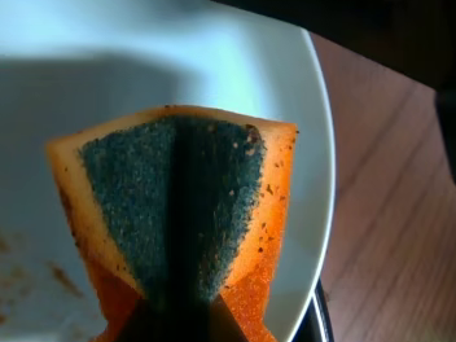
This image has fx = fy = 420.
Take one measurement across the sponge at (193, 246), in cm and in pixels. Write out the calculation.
True size ≈ 4.2 cm
Opposite edges: (76, 245), (278, 248)
Apparent size = √((278 - 76)² + (248 - 245)²) = 202 px
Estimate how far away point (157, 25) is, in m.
0.133
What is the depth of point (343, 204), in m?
0.177
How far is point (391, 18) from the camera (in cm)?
7.7
